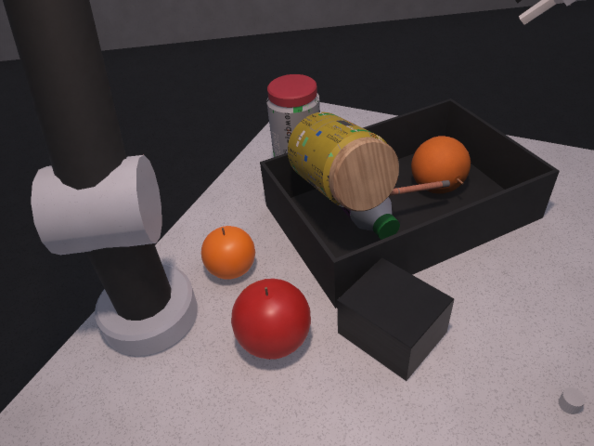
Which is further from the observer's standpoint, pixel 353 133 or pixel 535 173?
pixel 535 173

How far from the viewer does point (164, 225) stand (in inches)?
66.10

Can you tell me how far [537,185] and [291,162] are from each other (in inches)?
11.44

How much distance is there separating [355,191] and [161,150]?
1616 millimetres

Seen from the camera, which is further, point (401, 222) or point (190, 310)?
point (401, 222)

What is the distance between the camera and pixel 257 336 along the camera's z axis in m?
0.47

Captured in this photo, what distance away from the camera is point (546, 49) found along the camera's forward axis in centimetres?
241.2

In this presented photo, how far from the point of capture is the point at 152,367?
1.704 ft

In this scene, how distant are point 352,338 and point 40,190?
0.32 meters

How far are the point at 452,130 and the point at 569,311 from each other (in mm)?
315

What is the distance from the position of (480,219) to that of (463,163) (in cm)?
9.3

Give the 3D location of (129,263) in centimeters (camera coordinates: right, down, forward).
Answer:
(-15.6, 3.8, 46.8)

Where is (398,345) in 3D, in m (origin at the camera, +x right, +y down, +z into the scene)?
(0.093, 0.112, 0.461)

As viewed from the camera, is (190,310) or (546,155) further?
(546,155)

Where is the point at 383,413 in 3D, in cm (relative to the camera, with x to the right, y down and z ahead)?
(8.1, 17.6, 46.6)

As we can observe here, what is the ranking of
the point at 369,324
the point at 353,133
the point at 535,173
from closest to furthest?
the point at 369,324
the point at 353,133
the point at 535,173

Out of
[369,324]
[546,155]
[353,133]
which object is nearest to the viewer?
[369,324]

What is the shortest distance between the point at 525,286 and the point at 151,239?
0.41 m

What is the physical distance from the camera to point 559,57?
2.35 metres

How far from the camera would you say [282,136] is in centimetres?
65.2

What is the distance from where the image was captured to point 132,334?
1.671 ft

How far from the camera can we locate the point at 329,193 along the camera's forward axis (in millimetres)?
542

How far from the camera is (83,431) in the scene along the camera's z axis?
1.555 ft
